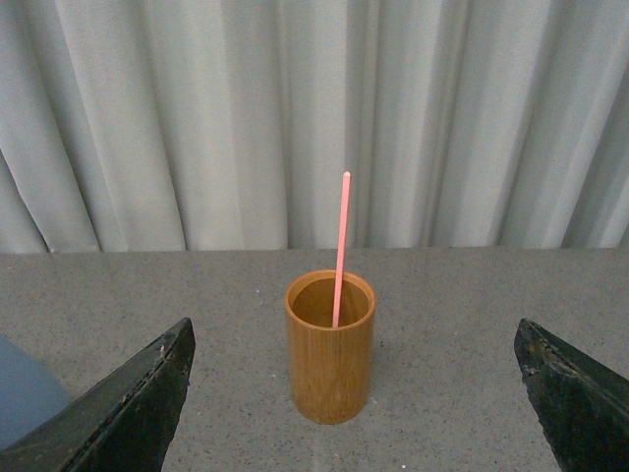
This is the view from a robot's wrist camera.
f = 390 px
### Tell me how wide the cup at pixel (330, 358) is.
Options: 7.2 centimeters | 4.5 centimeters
7.2 centimeters

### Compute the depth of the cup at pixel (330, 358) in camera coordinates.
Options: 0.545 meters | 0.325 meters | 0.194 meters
0.325 meters

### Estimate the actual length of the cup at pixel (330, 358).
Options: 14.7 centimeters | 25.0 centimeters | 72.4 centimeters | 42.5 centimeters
14.7 centimeters

